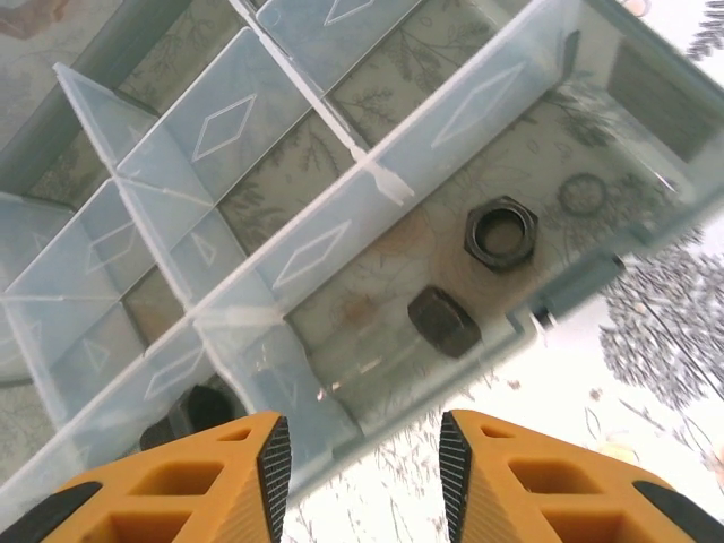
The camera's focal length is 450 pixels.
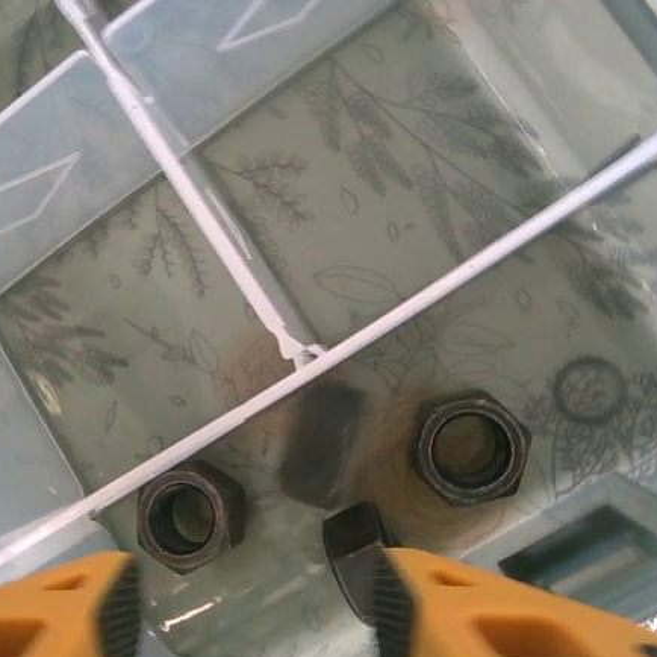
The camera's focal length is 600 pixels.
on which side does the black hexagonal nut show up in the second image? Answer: left
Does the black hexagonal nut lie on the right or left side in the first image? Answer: right
